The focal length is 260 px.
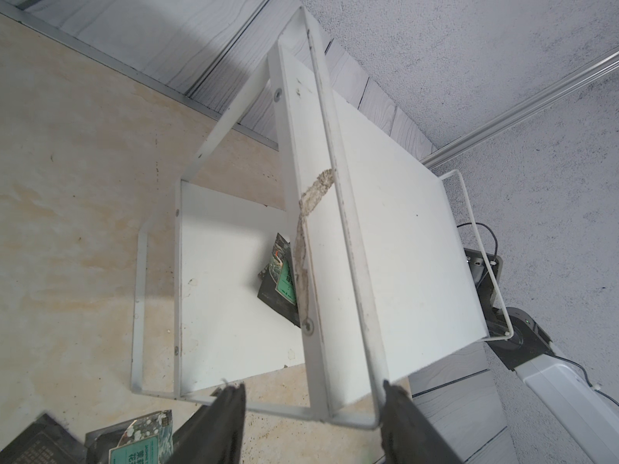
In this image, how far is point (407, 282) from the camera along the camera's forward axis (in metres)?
0.196

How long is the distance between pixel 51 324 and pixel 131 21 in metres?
0.396

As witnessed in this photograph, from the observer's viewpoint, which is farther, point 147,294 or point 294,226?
point 147,294

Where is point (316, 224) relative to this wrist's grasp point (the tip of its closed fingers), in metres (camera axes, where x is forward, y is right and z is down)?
(0.045, 0.006, -0.059)

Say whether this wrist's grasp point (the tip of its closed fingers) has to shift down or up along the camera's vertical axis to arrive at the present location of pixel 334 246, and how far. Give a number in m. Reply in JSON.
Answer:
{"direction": "up", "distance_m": 0.047}

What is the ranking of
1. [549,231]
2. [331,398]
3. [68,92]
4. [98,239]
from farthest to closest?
[549,231]
[68,92]
[98,239]
[331,398]

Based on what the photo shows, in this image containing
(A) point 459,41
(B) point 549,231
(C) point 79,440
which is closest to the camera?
(C) point 79,440

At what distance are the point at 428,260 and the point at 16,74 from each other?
0.537m

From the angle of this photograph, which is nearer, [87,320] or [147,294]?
[87,320]

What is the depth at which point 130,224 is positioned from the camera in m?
0.374

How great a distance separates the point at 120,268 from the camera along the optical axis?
34.7 centimetres

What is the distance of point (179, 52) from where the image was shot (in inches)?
17.04

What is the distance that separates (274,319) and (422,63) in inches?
22.27

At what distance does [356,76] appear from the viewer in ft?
1.864

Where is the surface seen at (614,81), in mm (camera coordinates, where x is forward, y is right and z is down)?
(607, 671, -312)

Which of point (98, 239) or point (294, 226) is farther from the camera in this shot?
point (98, 239)

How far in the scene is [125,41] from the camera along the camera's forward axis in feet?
1.340

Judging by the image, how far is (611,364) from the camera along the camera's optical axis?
543 millimetres

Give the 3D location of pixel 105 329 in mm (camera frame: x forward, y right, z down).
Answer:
(313, -256, 115)

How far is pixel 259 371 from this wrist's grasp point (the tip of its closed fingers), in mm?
202

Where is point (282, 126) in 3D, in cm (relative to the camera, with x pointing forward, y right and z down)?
(15.3, -1.5, -5.7)

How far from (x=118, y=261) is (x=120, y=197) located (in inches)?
3.55

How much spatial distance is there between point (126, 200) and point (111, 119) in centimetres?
12.6

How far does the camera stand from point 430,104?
67.0cm

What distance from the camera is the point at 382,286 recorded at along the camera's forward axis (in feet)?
0.548

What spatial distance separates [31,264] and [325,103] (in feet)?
1.220

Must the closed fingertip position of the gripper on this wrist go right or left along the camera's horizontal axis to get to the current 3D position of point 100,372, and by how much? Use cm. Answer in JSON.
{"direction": "left", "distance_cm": 24.9}
